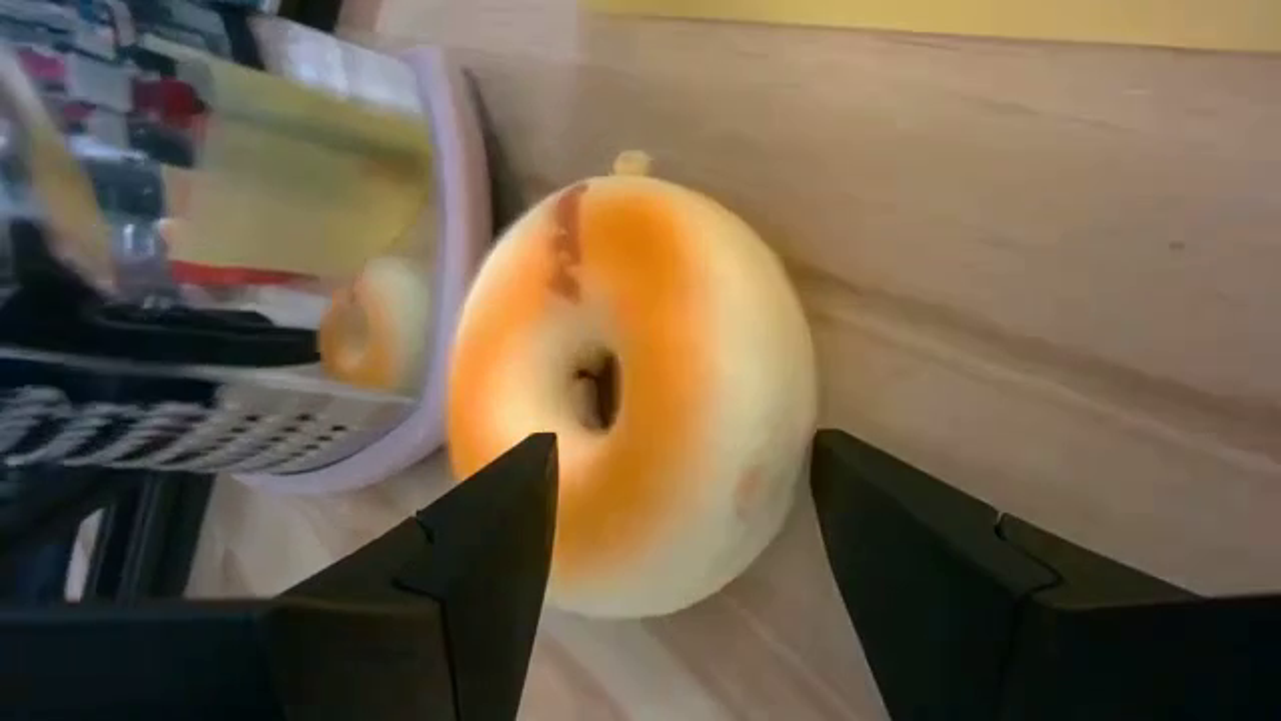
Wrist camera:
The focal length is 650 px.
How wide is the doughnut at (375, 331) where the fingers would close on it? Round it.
1 inch.
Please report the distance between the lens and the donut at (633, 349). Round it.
4 inches.
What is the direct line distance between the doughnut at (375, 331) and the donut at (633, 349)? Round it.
3 inches.
